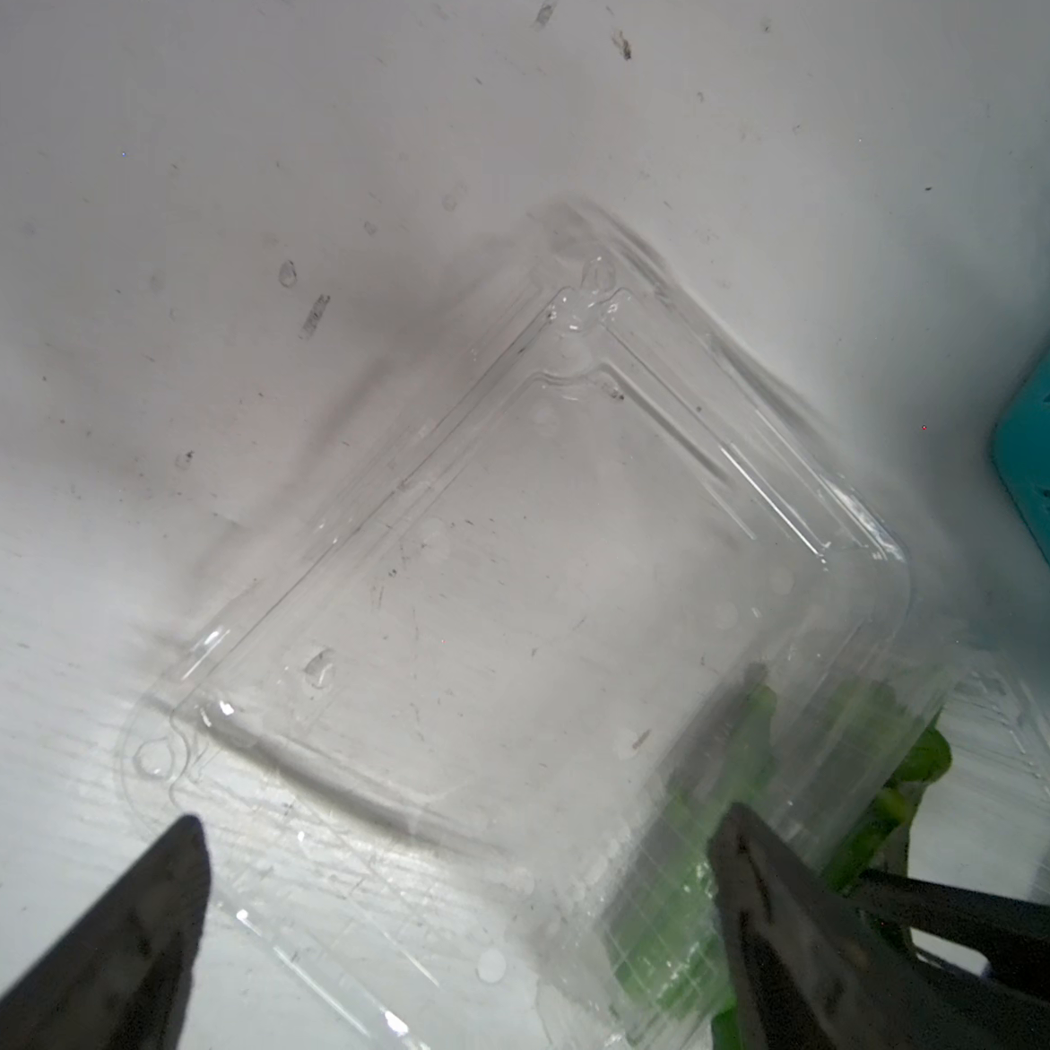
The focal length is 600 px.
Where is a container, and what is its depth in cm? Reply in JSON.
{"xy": [569, 640], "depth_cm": 18.1}
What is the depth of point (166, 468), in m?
0.141
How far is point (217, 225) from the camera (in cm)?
13.7
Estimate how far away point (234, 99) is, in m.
0.135
